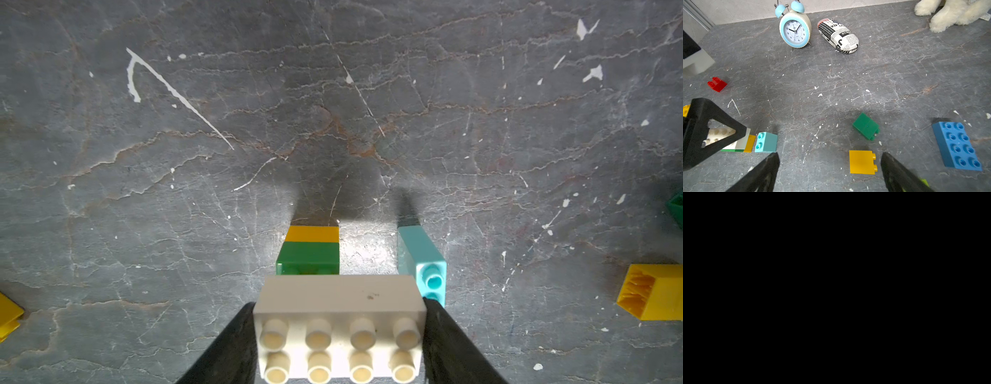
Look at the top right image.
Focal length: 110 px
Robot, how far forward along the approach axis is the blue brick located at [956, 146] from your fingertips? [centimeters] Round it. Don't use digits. Five centimetres.
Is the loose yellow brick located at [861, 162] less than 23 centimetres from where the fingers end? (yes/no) Yes.
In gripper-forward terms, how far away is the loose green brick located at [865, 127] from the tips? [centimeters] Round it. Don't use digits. Nine centimetres.
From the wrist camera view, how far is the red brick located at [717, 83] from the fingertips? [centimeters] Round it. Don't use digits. Forty centimetres.
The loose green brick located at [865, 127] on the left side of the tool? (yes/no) No.
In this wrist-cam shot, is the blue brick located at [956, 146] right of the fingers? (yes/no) Yes.
